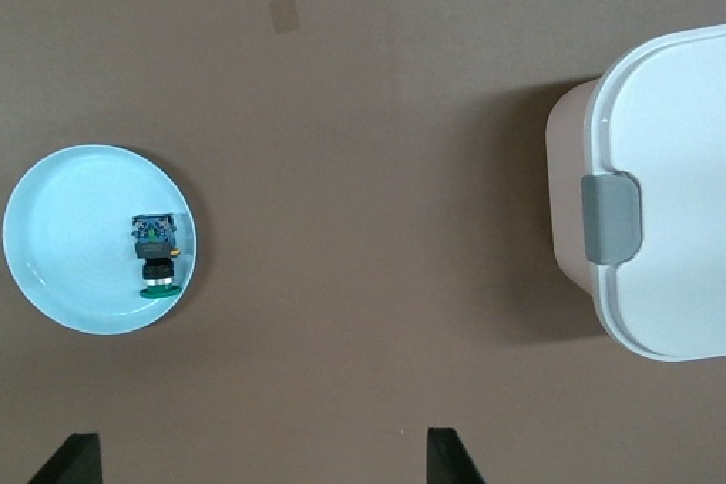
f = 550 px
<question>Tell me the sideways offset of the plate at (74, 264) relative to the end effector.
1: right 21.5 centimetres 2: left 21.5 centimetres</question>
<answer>2</answer>
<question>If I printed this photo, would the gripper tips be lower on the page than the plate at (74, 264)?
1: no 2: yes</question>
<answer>2</answer>
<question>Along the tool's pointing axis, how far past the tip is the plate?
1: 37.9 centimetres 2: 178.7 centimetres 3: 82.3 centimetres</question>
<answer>1</answer>
